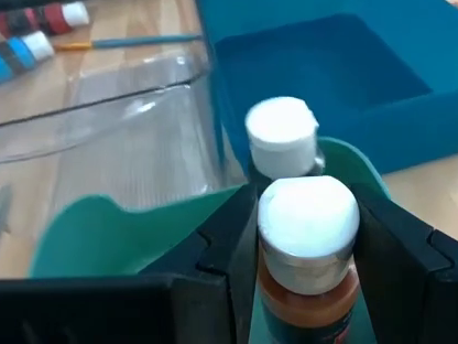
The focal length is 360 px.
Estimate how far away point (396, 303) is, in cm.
7.3
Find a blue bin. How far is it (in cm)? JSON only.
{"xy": [334, 34], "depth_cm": 38.0}
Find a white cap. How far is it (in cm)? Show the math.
Position in the image: (308, 210)
Opposite edges: (308, 176), (308, 294)
Size in the image = 294 - 176 = 118 px
Actual size ≈ 3.2 cm
Distance = focal length · actual size / size in the image = 360 · 3.2 / 118 = 9.8 cm
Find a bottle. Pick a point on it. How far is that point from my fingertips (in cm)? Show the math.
Where the fingertips would meet: pixel (311, 203), depth ≈ 10.9 cm
Bottle: pixel (280, 122), depth ≈ 13.5 cm
Forward = object depth - fingertip depth = 13.5 - 10.9 = 2.6 cm
Right of the fingertips ≈ -0.9 cm
Down from the fingertips ≈ -2.6 cm
Straight-line distance = √(forward² + right² + down²) = √(2.6² + (-0.9)² + (-2.6)²) = 3.8 cm
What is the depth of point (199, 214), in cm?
20.0
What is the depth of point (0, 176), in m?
0.161
